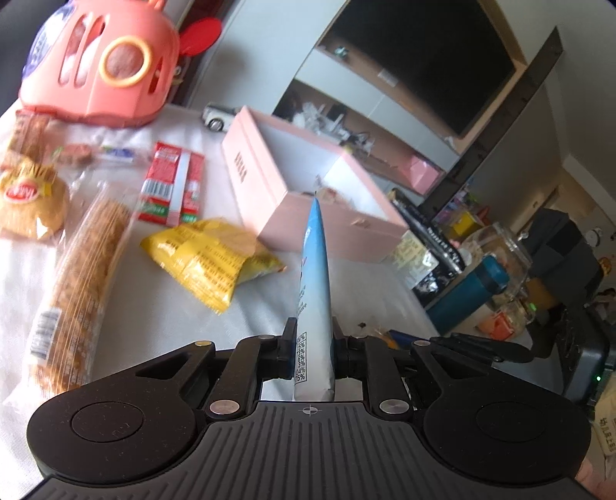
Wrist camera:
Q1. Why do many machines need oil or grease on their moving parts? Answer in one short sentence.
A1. It reduces friction and wear between the parts.

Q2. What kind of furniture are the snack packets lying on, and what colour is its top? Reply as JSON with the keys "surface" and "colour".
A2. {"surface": "table", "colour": "white"}

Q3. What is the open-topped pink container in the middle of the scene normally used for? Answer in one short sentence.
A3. It is used for holding or storing things.

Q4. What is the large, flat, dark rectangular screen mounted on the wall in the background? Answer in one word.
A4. Television

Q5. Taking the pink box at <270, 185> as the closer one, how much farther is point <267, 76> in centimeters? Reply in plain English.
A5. About 98.7 centimeters further away.

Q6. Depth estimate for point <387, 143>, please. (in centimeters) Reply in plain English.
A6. I'd say 219.7 centimeters.

